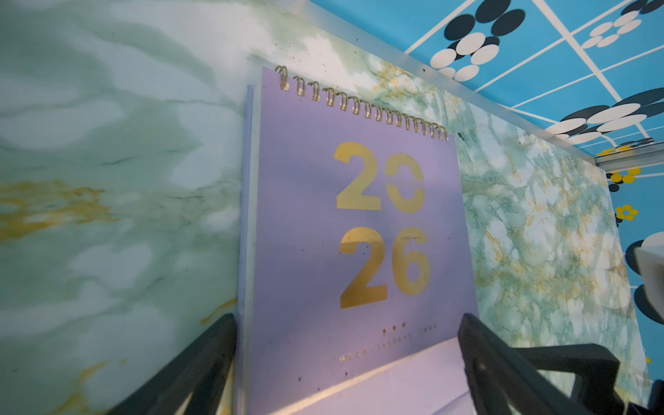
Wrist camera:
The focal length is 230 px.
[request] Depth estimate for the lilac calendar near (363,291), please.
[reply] ~0.119 m.
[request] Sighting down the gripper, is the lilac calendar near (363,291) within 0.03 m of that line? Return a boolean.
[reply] True
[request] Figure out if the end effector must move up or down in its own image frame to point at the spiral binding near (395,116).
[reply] Up.
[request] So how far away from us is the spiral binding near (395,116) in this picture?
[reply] ~0.159 m.
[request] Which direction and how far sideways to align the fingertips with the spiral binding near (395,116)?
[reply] 0.036 m to the right.
